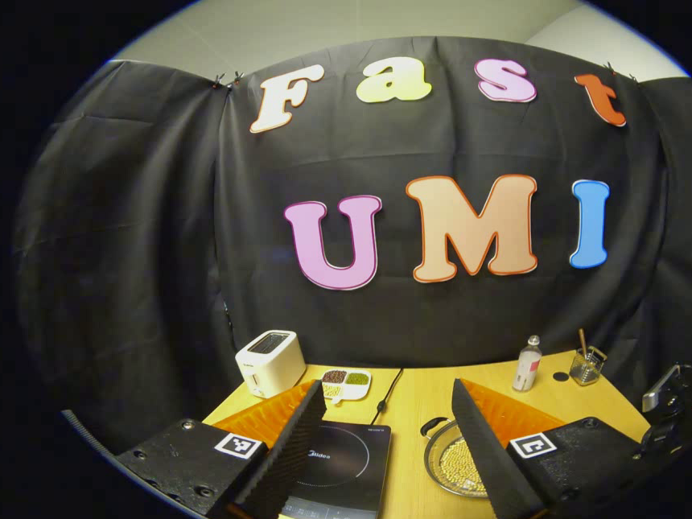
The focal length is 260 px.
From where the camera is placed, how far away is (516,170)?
1.661 feet

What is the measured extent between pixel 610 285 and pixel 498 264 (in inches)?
16.44

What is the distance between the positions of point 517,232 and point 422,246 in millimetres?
254

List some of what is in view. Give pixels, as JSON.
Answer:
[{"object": "cooktop", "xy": [349, 465]}, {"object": "pot", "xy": [434, 465]}]

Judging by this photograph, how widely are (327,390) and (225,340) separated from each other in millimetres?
445

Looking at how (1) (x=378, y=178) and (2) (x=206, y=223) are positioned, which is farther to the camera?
(2) (x=206, y=223)

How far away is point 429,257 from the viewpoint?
614 mm

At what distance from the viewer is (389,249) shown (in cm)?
64.2

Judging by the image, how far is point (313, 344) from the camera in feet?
2.532

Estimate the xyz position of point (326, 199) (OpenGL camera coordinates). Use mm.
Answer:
(-56, 181, -674)

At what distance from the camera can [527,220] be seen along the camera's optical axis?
522mm

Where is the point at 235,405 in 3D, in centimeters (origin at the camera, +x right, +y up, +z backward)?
(-32.9, -44.4, -55.6)

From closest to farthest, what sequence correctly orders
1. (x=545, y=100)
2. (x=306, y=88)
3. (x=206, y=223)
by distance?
(x=545, y=100), (x=306, y=88), (x=206, y=223)

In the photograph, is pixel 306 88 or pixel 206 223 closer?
pixel 306 88

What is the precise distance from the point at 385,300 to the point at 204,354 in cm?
65.7

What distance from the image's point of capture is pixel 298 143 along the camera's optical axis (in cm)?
67.9

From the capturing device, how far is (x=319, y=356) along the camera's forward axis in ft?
2.560

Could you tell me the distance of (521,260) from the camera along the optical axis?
0.550m
